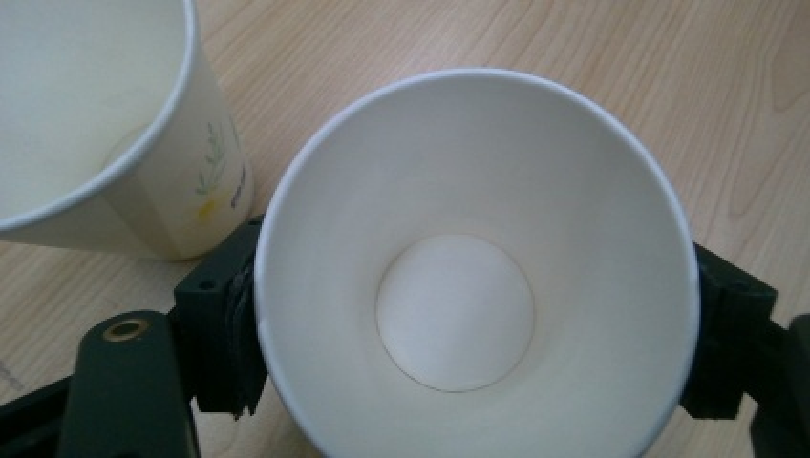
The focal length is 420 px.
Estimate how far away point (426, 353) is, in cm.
12.1
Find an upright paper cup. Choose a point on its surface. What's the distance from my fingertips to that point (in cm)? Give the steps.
Where the fingertips would meet: at (441, 236), depth: about 11.2 cm
Upright paper cup: at (478, 277), depth: about 12.8 cm
Ahead = object depth - fingertip depth = 12.8 - 11.2 = 1.6 cm
Right of the fingertips: about 1.3 cm
Down from the fingertips: about 1.3 cm
Distance = sqrt(ahead^2 + right^2 + down^2) = sqrt(1.6^2 + 1.3^2 + 1.3^2) = 2.4 cm
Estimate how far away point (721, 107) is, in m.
0.179
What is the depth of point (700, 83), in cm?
18.1
